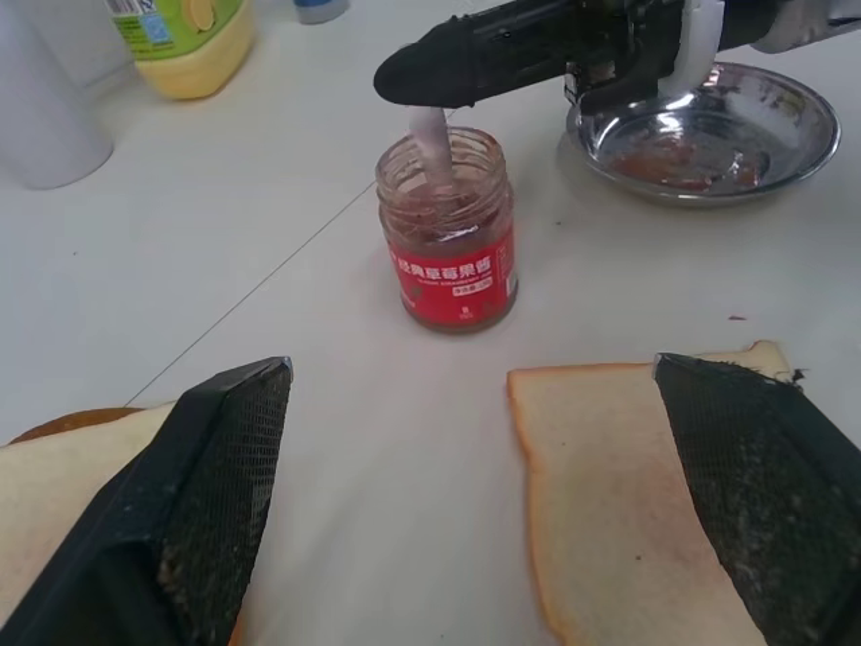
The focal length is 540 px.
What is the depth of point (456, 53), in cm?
18.9
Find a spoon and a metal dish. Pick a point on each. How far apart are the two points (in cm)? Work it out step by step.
Spoon: at (431, 141), depth ~ 20.4 cm
Metal dish: at (700, 136), depth ~ 31.3 cm
Gap across the image ~ 16.5 cm
Depth gap = 31.3 - 20.4 = 10.9 cm
Total distance = sqrt(gap across the image**2 + depth gap**2) = sqrt(16.5**2 + 10.9**2) = 19.8 cm
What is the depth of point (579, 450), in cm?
19.4
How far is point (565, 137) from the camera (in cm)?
34.0
